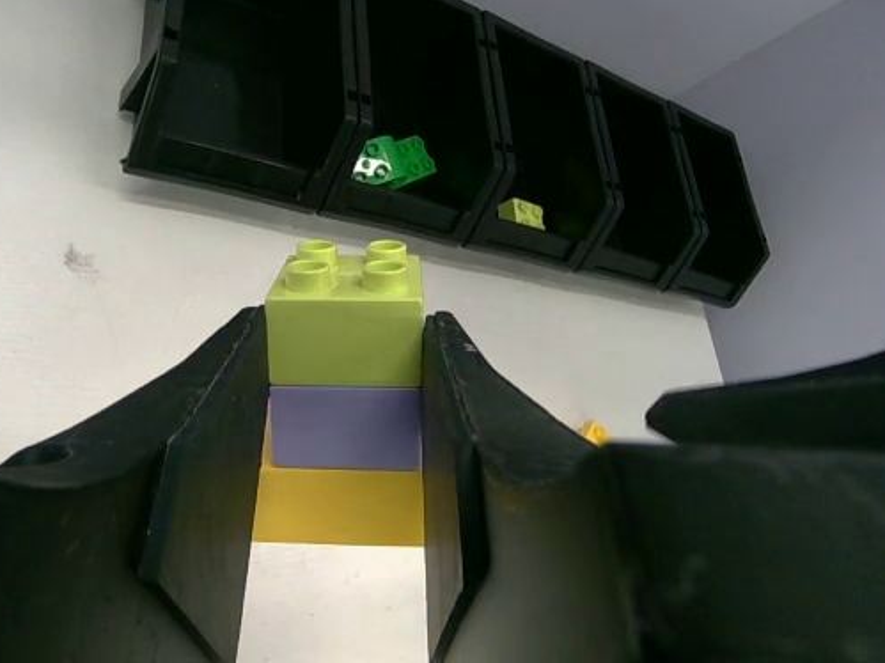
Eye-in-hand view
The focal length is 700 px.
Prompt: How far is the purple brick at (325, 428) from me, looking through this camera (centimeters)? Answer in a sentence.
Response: The range from the camera to the purple brick at (325, 428) is 14.2 centimeters.

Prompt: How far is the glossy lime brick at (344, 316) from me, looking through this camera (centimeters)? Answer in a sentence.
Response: The range from the camera to the glossy lime brick at (344, 316) is 13.5 centimeters.

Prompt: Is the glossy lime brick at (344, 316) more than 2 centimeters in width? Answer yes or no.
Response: yes

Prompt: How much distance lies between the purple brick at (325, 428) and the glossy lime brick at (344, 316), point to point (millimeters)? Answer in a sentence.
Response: The glossy lime brick at (344, 316) lies at a distance from the purple brick at (325, 428) of about 25 millimeters.

